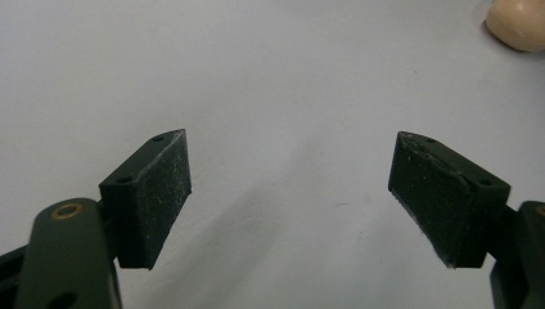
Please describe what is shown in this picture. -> Two black gripper jaws are held open over a plain, pale grey surface, with part of a smooth, rounded tan object visible in the top right corner.
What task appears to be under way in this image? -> Unclear; possibly preparing to grasp something
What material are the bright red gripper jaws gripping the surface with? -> The gripper jaws are black rather than bright red, and they are not gripping anything.
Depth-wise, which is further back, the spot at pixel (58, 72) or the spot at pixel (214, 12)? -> spot at pixel (214, 12)
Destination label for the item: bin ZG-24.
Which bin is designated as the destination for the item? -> The designated destination is bin ZG-24.
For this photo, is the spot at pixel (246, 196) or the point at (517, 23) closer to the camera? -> spot at pixel (246, 196)
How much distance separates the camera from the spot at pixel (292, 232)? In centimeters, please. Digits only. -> 13.4
